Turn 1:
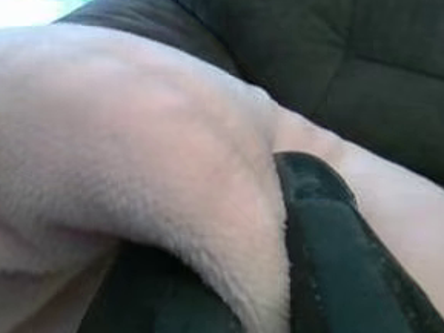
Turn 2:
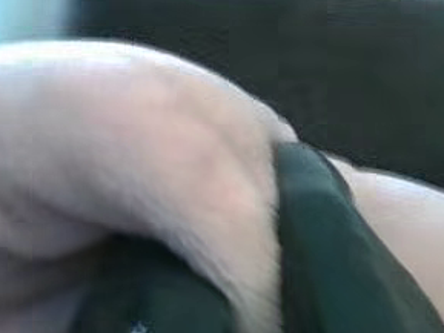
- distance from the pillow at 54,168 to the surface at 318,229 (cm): 2.8
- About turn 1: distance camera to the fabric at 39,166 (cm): 6.3
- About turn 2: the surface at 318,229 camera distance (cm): 6.4
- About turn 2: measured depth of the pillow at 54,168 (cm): 6.5
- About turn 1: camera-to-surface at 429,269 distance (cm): 9.1
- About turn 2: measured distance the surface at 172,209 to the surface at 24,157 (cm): 1.9
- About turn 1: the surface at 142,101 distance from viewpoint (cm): 6.5
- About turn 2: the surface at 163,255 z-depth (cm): 6.2
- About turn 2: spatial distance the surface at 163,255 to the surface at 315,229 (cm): 1.5
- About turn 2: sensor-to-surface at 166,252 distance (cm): 6.2
